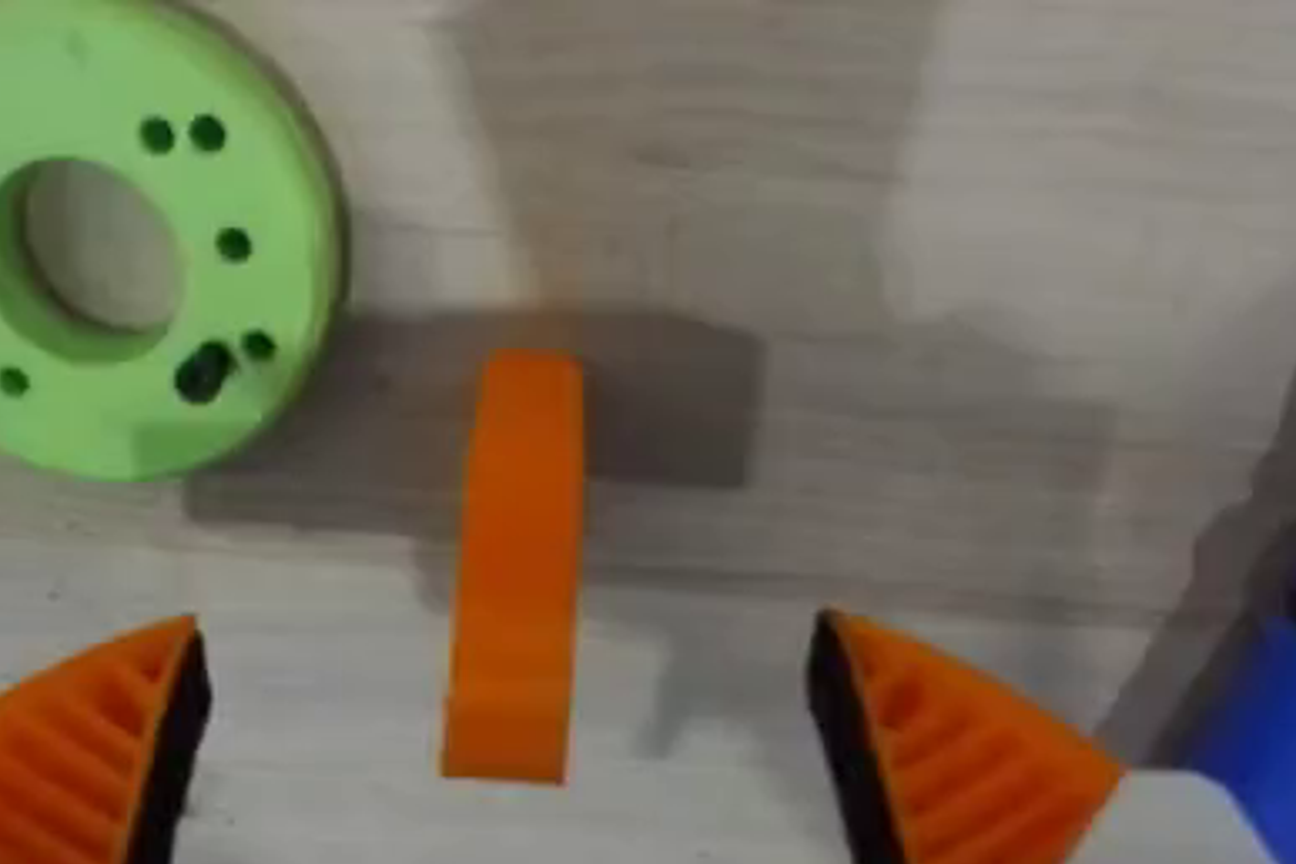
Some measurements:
How far should the jaws open to grab the orange wedge?
0.8 inches
please estimate depth for the orange wedge
7.7 inches
Where along the depth axis is the lime-green disc, counting from the camera?
9.4 inches
